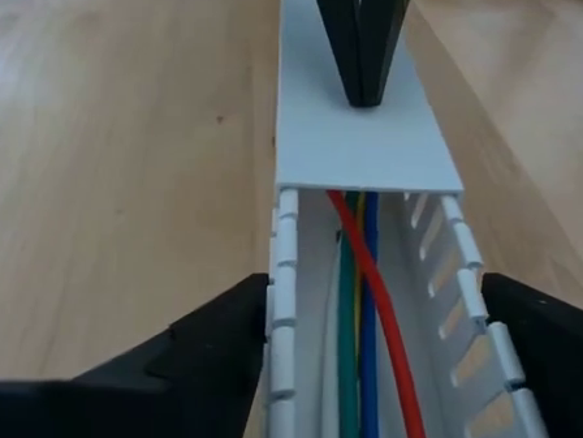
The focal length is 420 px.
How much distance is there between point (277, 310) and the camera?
0.09 metres

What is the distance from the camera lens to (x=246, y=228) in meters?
0.16

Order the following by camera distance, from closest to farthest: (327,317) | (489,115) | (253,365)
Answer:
(253,365), (327,317), (489,115)

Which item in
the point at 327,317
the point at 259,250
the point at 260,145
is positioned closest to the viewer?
the point at 327,317

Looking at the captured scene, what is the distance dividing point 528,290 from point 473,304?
13mm

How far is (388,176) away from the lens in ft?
0.37

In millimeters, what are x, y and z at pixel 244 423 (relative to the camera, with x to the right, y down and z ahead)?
(-10, 43, 89)

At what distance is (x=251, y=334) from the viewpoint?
3.55 inches

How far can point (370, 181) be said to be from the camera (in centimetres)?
11.1

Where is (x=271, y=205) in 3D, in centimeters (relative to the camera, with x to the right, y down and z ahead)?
(-0.7, -0.5, 17.0)

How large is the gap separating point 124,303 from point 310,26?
0.12m

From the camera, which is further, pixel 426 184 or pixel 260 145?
pixel 260 145

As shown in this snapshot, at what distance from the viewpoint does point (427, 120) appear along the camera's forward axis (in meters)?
0.13

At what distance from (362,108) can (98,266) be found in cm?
10.2

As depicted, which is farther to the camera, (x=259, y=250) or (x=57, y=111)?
(x=57, y=111)

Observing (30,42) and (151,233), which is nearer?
(151,233)

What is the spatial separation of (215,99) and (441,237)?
14.6 centimetres

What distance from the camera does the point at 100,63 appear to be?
23.3 centimetres

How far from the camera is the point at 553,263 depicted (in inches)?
6.12

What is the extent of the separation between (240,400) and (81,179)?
0.13m

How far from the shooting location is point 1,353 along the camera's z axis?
5.04 inches

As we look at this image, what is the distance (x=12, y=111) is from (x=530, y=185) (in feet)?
0.78

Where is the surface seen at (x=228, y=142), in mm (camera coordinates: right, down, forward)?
(-28, -34, 195)
